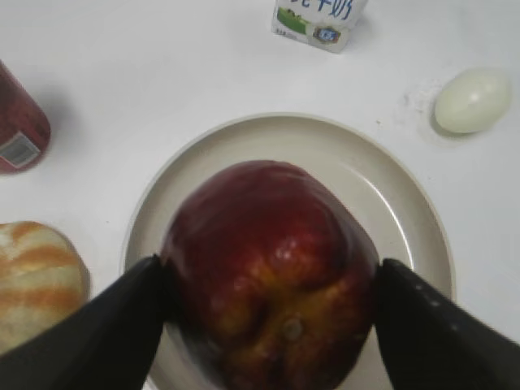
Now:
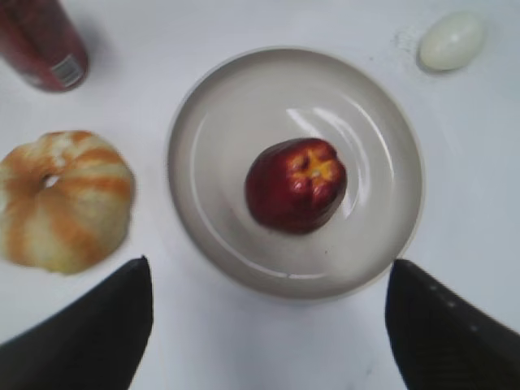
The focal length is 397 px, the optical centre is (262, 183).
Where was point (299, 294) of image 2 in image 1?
out of view
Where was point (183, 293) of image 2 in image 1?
out of view
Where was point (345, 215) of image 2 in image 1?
hidden
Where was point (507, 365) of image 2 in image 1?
on the gripper
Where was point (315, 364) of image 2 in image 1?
out of view
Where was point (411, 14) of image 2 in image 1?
[421, 69]
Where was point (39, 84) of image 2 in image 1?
out of view
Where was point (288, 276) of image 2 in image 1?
out of view
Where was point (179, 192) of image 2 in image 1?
hidden
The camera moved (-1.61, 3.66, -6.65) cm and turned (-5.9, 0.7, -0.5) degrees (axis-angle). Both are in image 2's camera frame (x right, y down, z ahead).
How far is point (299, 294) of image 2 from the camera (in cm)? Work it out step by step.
Match in image 1: out of view, so can't triangulate
Estimated depth ~ 29.6 cm
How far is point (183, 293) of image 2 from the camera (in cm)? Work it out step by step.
Match in image 1: out of view, so can't triangulate
Estimated depth ~ 30.6 cm
